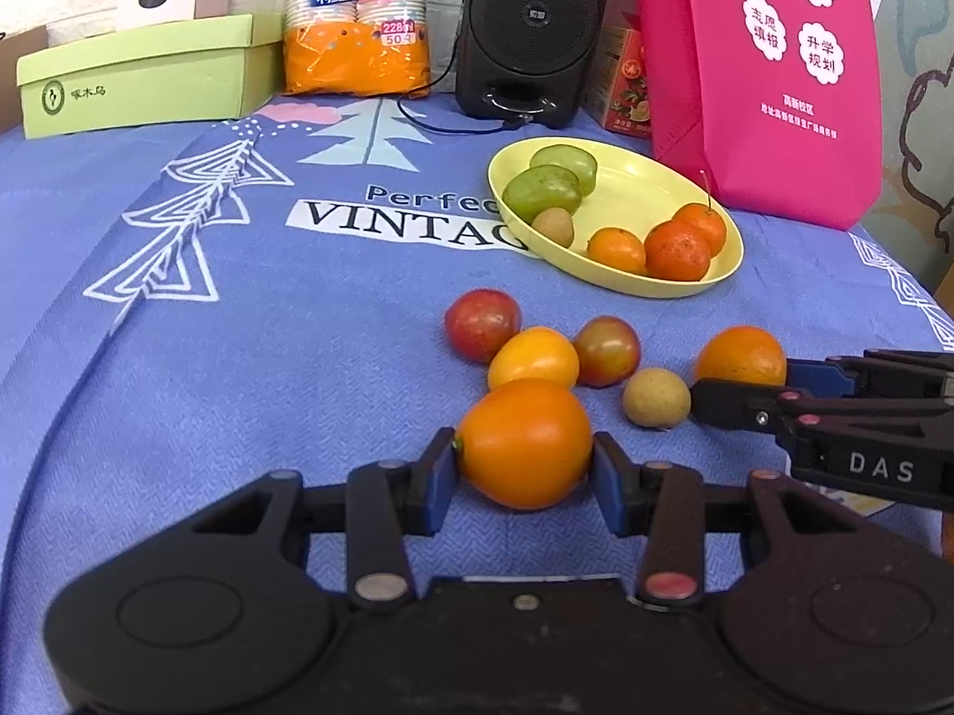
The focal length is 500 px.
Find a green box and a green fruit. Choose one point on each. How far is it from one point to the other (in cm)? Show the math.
Green box: at (212, 67), depth ≈ 31.5 cm
Green fruit: at (547, 186), depth ≈ 28.7 cm
Gap across the image ≈ 30.8 cm
Depth gap = 31.5 - 28.7 = 2.8 cm
Straight-line distance = sqrt(gap across the image^2 + depth gap^2) = sqrt(30.8^2 + 2.8^2) = 30.9 cm
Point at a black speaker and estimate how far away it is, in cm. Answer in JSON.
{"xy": [532, 10], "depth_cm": 38.2}
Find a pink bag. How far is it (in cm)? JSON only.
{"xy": [754, 0], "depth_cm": 37.2}
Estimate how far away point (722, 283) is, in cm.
31.0
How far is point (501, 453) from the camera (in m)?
0.132
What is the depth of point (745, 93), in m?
0.377
